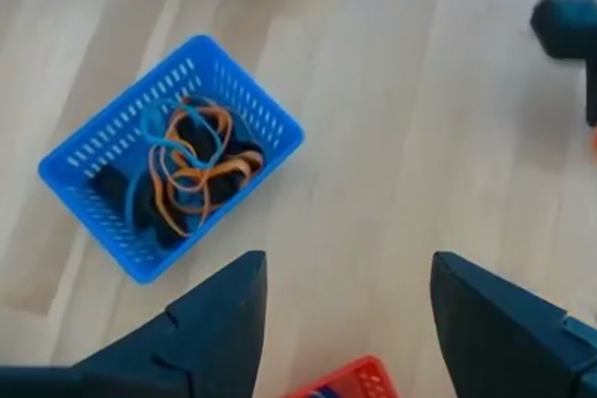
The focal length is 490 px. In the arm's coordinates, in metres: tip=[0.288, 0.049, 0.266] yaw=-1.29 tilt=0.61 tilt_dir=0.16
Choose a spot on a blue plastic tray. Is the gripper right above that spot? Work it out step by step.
Blue plastic tray: at (200, 71)
Spot straight below the gripper: (289, 304)
Gap right in the picture: about -0.072 m
Gap up in the picture: about 0.179 m
Picture right, in the arm's axes = (cos(yaw), sin(yaw)) = (cos(-1.29), sin(-1.29)) = (0.277, -0.961)
Picture up, in the arm's axes = (-sin(yaw), cos(yaw)) = (0.961, 0.277)
Move = gap right * picture right + gap up * picture up = -0.072 * (0.277, -0.961) + 0.179 * (0.961, 0.277) = (0.152, 0.119) m
Goal = tip + move = (0.288, 0.049) + (0.152, 0.119) = (0.440, 0.168) m
Length of the move = sqrt(0.152^2 + 0.119^2) = 0.193 m
Lined up (within 0.02 m)? 0.193 >= 0.02, so no
